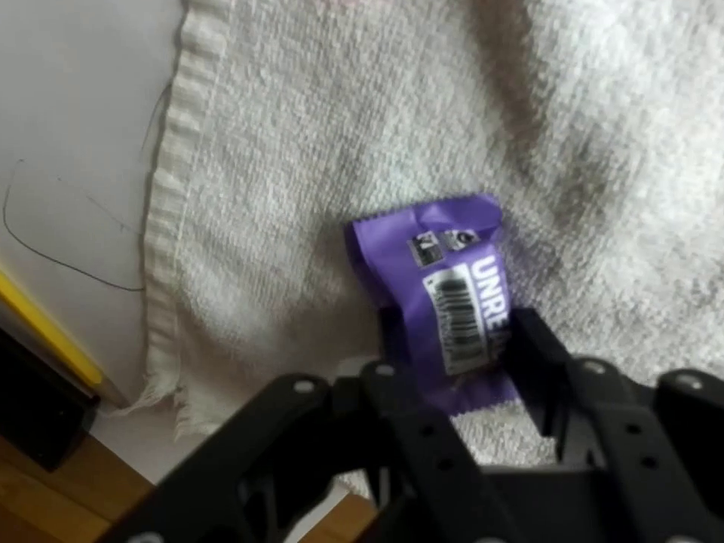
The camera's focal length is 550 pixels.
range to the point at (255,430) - 10.3 centimeters
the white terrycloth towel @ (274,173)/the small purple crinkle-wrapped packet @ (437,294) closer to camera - The small purple crinkle-wrapped packet
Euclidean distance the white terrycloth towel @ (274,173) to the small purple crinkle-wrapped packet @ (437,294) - 7.1 centimeters
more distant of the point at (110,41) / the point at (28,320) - The point at (28,320)
